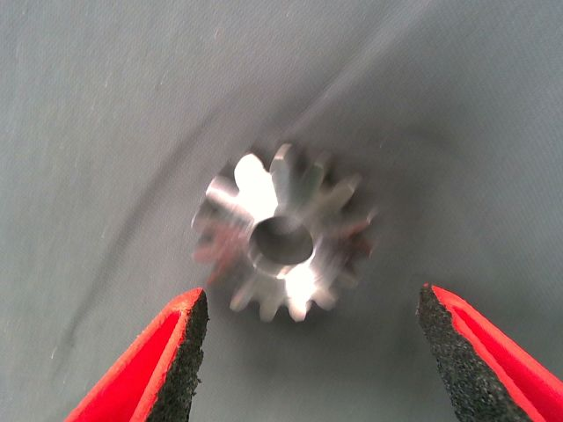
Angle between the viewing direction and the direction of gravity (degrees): 19°
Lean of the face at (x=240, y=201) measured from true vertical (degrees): 68°
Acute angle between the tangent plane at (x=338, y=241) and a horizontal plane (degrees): 20°
